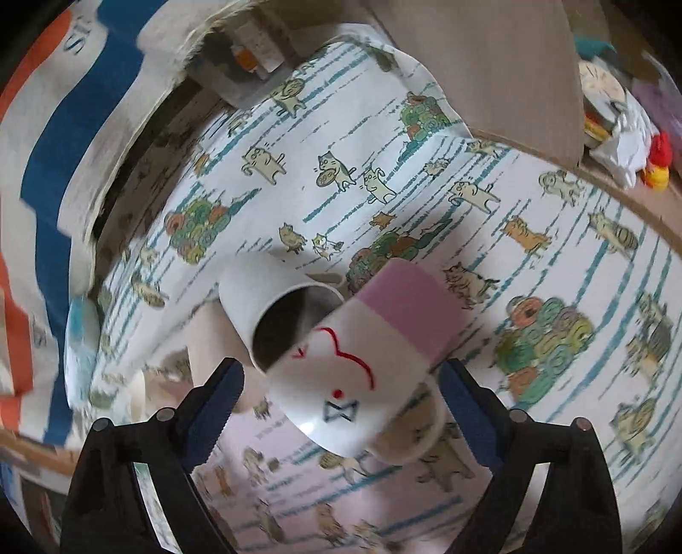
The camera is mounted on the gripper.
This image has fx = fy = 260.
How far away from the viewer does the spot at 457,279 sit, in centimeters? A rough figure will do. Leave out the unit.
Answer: 19
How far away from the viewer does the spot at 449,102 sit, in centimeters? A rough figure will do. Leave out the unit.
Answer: 23
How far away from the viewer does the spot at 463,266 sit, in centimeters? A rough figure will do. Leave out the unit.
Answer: 19
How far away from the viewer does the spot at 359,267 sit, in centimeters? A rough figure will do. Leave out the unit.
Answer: 25
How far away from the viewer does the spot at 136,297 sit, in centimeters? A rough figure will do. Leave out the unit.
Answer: 24
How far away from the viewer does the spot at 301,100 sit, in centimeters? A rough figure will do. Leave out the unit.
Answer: 21
